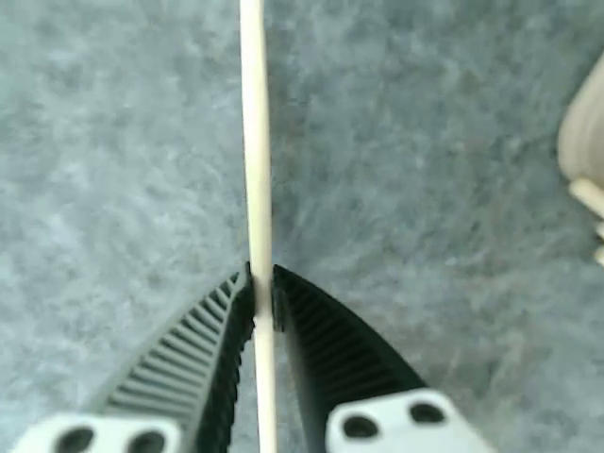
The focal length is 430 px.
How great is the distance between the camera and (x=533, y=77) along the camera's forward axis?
0.110 metres

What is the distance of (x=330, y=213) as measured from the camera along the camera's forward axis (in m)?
0.130

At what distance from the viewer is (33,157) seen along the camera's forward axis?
0.406 feet

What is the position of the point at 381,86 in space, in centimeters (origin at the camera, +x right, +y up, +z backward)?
(2.1, 3.8, -11.2)

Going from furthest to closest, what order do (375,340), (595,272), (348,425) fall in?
1. (595,272)
2. (375,340)
3. (348,425)

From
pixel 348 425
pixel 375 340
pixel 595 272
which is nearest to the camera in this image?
pixel 348 425

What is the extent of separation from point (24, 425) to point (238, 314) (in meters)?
0.128

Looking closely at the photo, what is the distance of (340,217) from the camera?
0.130 m

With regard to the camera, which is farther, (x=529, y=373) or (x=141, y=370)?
(x=529, y=373)

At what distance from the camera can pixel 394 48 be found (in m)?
0.108

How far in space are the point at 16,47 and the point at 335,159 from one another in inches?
3.53

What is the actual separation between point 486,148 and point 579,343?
0.084m

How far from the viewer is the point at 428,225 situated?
130 mm

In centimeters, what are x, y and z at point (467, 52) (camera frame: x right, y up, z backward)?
(4.2, 4.5, -10.8)

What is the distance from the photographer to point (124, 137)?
12.1cm

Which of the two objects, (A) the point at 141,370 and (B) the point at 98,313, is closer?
(A) the point at 141,370

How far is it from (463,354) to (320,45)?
4.52 inches

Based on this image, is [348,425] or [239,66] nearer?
[348,425]

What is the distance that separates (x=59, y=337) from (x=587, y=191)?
178 mm

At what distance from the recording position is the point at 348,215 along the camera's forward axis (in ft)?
0.426

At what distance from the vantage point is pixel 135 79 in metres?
0.113

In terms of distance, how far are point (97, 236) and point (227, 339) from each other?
2.41 inches

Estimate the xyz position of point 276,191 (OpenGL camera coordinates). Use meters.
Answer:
(-0.008, 0.012, -0.128)
